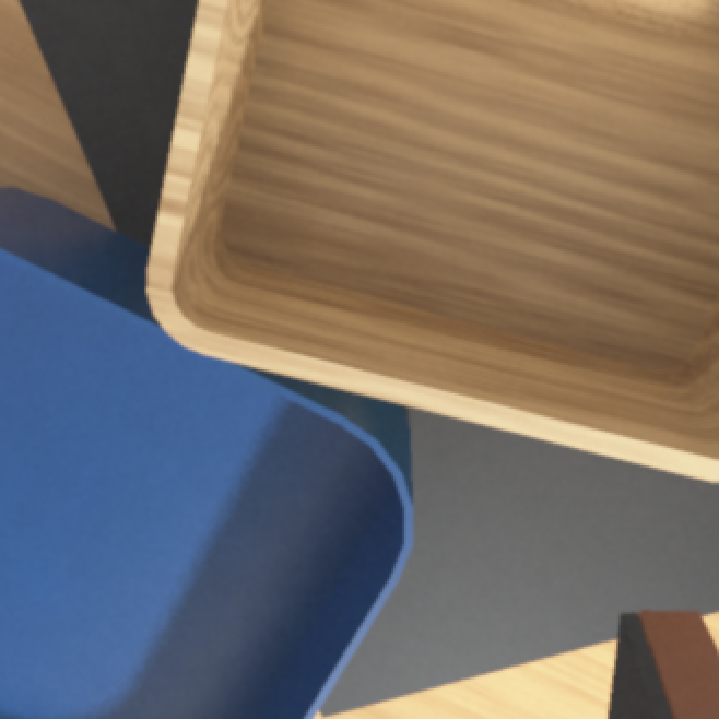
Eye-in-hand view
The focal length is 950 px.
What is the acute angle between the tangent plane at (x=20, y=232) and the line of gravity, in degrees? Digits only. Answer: 0
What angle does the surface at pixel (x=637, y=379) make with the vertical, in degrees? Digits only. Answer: 0
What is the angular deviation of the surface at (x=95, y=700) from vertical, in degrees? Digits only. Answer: 90
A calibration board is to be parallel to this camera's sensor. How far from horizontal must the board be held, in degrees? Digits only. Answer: 20
